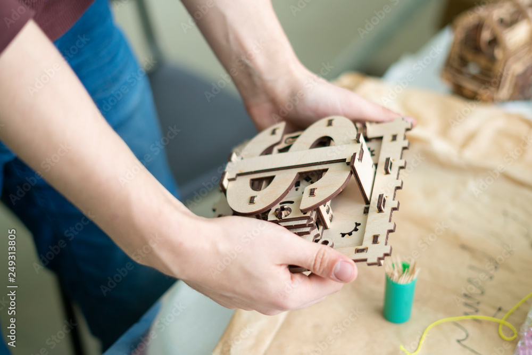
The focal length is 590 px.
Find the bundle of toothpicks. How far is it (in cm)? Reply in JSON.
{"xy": [400, 270], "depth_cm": 51.6}
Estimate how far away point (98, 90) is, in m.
0.59
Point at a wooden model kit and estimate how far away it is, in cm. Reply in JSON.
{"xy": [323, 183], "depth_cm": 47.7}
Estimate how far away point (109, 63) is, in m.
0.60
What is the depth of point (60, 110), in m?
0.41
